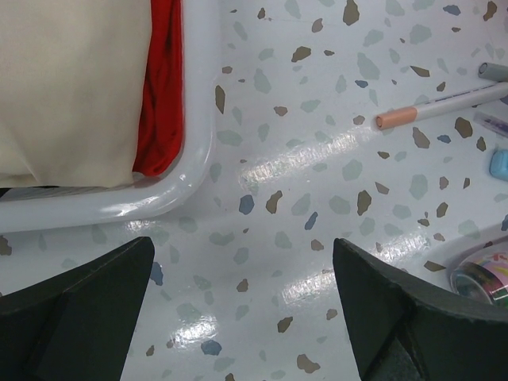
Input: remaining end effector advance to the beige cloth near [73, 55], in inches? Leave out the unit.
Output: 1.8
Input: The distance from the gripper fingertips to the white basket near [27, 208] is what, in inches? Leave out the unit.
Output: 3.8
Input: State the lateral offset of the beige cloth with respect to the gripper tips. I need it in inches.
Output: 2.7 left
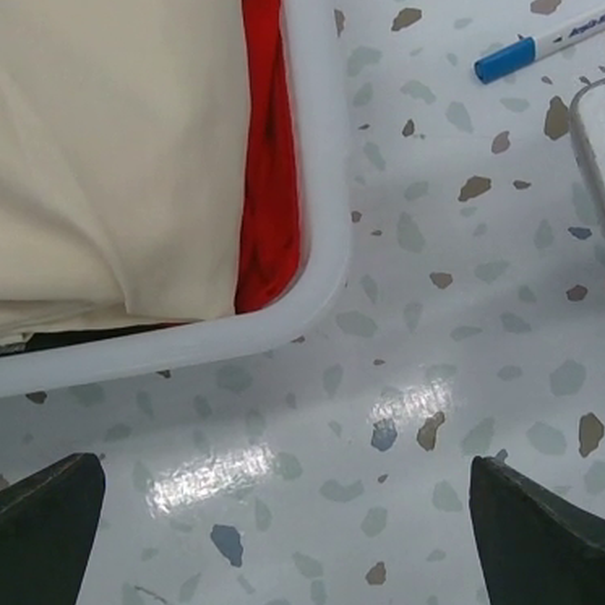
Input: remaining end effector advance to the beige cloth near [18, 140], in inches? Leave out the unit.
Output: 3.6
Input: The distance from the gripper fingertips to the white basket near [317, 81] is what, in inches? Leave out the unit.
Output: 5.8
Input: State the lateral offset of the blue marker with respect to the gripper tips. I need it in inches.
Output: 4.7 right
